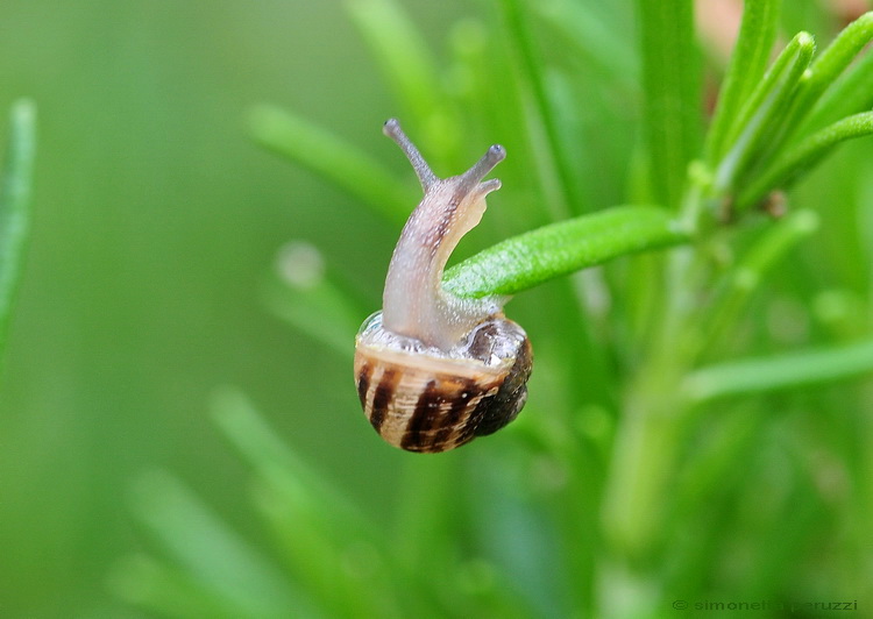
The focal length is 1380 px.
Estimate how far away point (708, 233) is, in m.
0.09
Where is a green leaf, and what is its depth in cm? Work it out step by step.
Pixel: (563, 250)
Edges: (445, 283), (673, 220)
Apparent size = √((673 − 445)² + (283 − 220)²) = 237 px
True size ≈ 1.4 cm
Depth = focal length × true size / apparent size = 1380 × 1.4 / 237 = 8.2 cm
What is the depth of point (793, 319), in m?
0.11
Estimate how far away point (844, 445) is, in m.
0.11
